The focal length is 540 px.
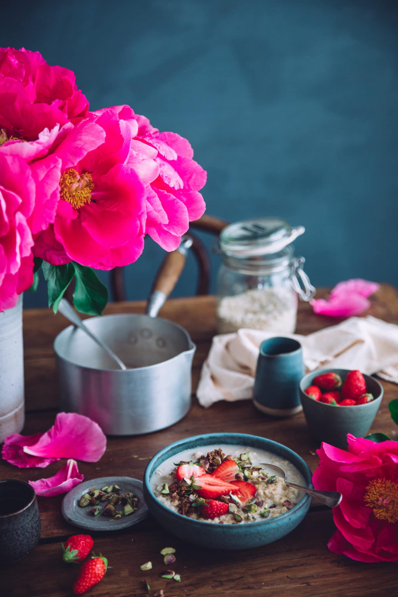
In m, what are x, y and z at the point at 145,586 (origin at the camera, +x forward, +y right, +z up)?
(0.56, -0.06, -0.30)

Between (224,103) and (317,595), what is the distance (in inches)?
83.0

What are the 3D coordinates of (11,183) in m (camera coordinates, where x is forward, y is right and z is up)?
(0.50, -0.17, 0.11)

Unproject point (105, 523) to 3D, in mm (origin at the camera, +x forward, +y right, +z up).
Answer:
(634, -109, -264)

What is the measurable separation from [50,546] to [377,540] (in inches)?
14.4

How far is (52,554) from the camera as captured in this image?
1.98ft

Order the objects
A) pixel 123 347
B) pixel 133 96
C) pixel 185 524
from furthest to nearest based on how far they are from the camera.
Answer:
pixel 133 96
pixel 123 347
pixel 185 524

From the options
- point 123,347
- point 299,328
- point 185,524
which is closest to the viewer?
point 185,524

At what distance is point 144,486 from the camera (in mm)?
624

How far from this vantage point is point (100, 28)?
6.97ft

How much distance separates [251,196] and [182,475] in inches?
78.0

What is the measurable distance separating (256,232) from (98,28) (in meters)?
1.46

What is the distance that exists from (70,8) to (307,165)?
1.19 meters

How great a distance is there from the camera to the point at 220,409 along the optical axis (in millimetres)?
926

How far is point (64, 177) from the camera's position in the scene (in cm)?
56

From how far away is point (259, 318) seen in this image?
1.13m

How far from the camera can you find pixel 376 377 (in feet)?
3.38

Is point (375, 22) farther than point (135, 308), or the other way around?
point (375, 22)

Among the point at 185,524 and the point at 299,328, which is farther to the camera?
the point at 299,328

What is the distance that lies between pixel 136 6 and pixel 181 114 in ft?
1.44

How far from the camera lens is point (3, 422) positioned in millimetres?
785

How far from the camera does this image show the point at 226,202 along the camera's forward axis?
2.48 metres
